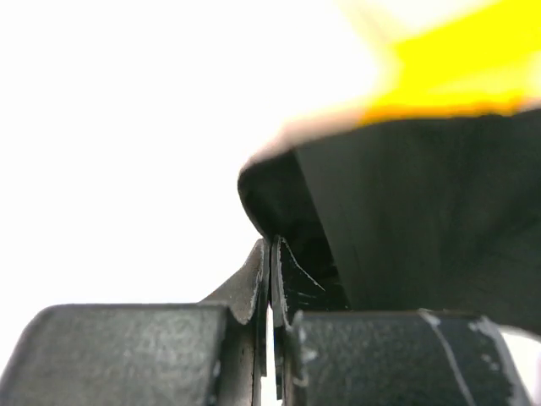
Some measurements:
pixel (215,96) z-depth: 44.8 centimetres
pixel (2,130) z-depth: 32.8 centimetres
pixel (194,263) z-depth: 43.3 centimetres
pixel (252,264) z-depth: 10.8 centimetres
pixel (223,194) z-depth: 45.4 centimetres
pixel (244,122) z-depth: 47.2 centimetres
